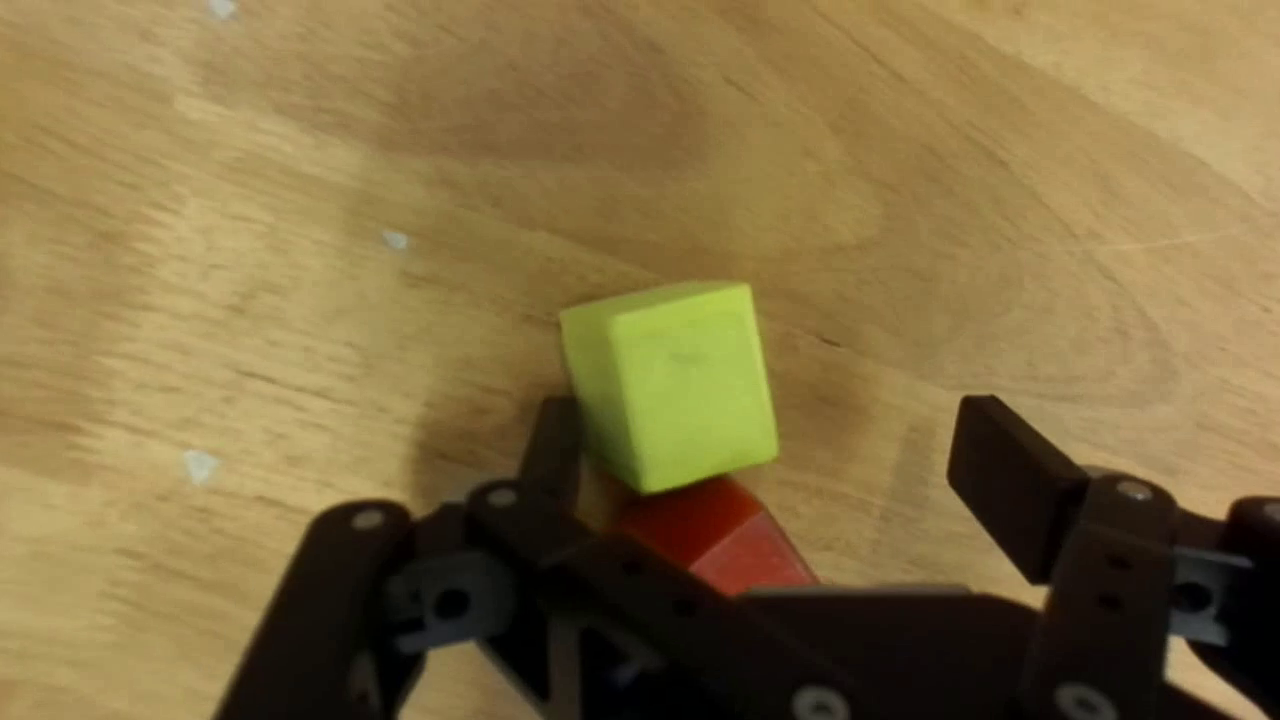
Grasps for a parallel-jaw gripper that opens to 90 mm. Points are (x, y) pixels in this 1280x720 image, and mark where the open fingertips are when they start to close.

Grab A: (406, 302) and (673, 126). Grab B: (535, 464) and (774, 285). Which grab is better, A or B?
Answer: B

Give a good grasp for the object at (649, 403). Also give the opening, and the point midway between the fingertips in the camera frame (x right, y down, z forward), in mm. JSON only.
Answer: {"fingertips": [[528, 407], [778, 343]], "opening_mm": 55, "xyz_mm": [3, 2, 154]}

